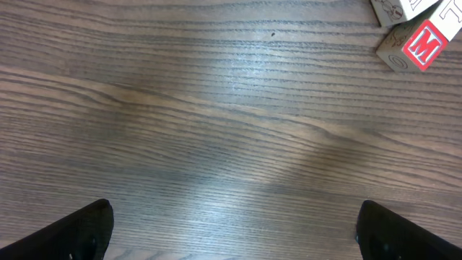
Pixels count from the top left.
The block at column 395, row 11 sits 8.2 in from the gripper's fingertips.
